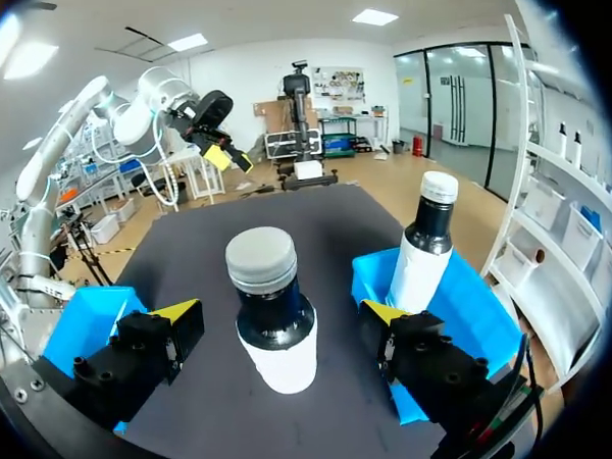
Operator: For this image, determine the depth of the spot at pixel column 344, row 103.
A. 0.83 metres
B. 0.38 metres
C. 3.82 metres
D. 1.78 metres
Robot: C
Operator: How far back from the lens is the spot at pixel column 443, row 125?
A. 0.72 metres
B. 3.01 metres
C. 1.16 metres
D. 1.87 metres
Robot: B
Operator: Roughly how far is the spot at pixel column 300, row 89 from the spot at pixel column 344, row 103 in the actual scene?
A. 4.72 metres
B. 2.25 metres
C. 20.89 metres
D. 9.93 metres
Robot: B
Operator: So how far is the spot at pixel column 381, row 86 from the spot at pixel column 333, row 58?
A. 0.71 metres
B. 1.21 metres
C. 2.07 metres
Robot: B
